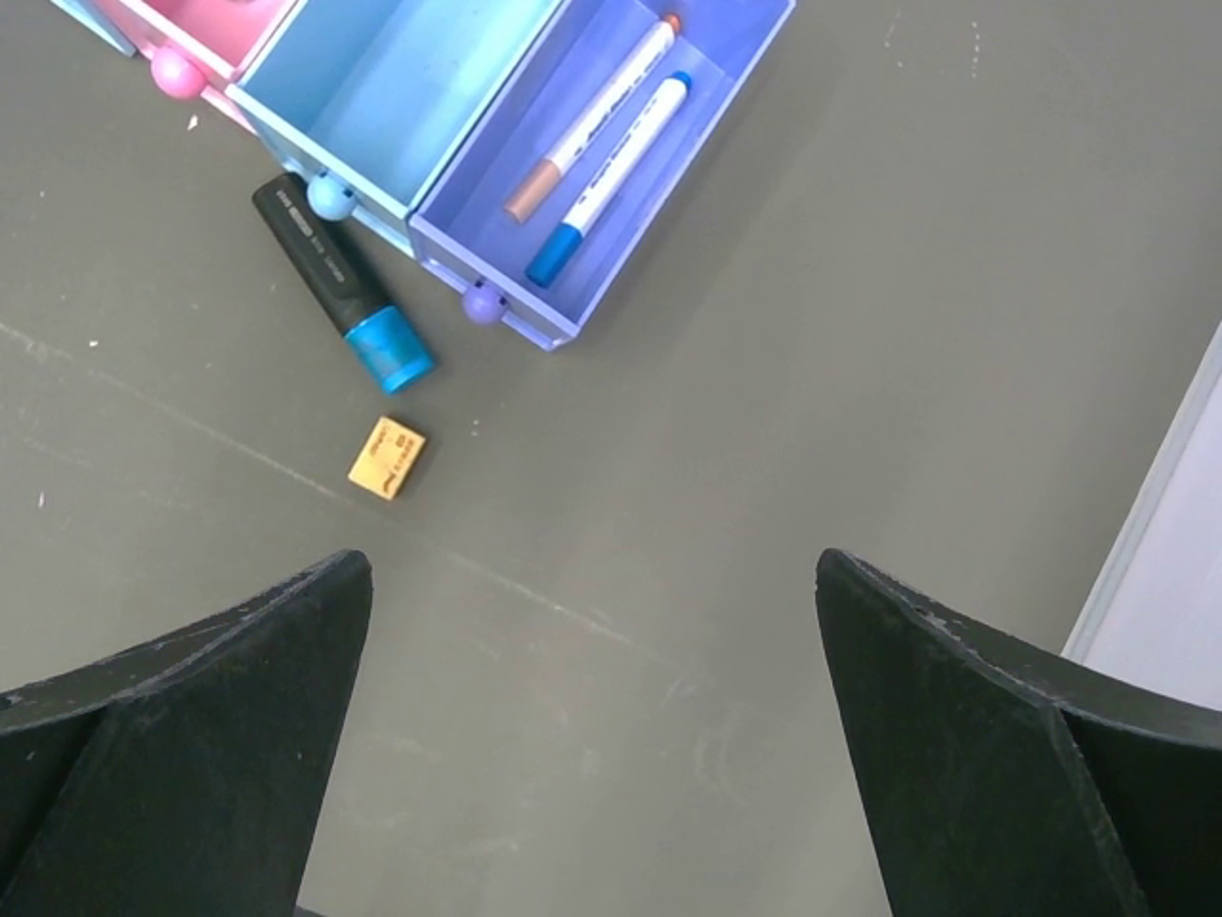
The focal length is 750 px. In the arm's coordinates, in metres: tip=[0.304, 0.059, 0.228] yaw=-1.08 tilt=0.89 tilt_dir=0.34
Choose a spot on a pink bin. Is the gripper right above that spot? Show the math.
Pink bin: at (205, 52)
Where the gripper would land: (515, 508)
Error right in the image ≈ -0.115 m
Error up in the image ≈ 0.165 m
Image right, in the arm's axes = (cos(yaw), sin(yaw)) = (cos(-1.08), sin(-1.08)) = (0.471, -0.882)
Image up, in the arm's axes = (-sin(yaw), cos(yaw)) = (0.882, 0.471)
Move = error right × image right + error up × image up = -0.115 × (0.471, -0.882) + 0.165 × (0.882, 0.471) = (0.091, 0.179) m
New position = tip + move = (0.304, 0.059) + (0.091, 0.179) = (0.395, 0.238) m
Distance to move = √(0.091² + 0.179²) = 0.201 m
Lined up (within 0.02 m)? 0.201 ≥ 0.02, so no
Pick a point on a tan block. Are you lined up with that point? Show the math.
Tan block: at (388, 457)
Where the gripper would land: (515, 508)
Error right in the image ≈ -0.058 m
Error up in the image ≈ 0.024 m
Image right, in the arm's axes = (cos(yaw), sin(yaw)) = (cos(-1.08), sin(-1.08)) = (0.471, -0.882)
Image up, in the arm's axes = (-sin(yaw), cos(yaw)) = (0.882, 0.471)
Move = error right × image right + error up × image up = -0.058 × (0.471, -0.882) + 0.024 × (0.882, 0.471) = (-0.006, 0.062) m
New position = tip + move = (0.304, 0.059) + (-0.006, 0.062) = (0.298, 0.121) m
Distance to move = √((-0.006)² + 0.062²) = 0.062 m
Lined up (within 0.02 m)? 0.062 ≥ 0.02, so no
